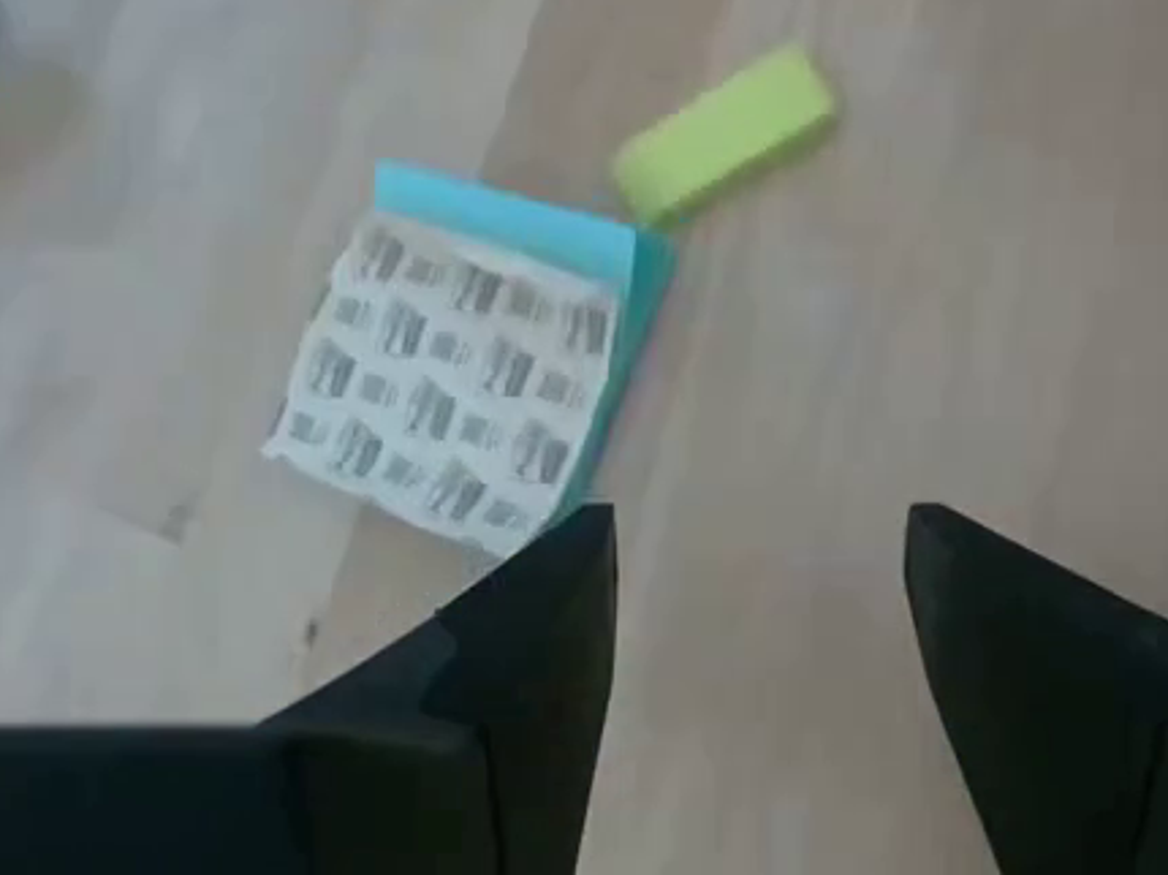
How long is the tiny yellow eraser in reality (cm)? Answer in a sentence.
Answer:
That's around 5.0 centimeters.
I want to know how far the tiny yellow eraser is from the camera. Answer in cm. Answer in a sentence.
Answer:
The camera is 18.9 centimeters from the tiny yellow eraser.
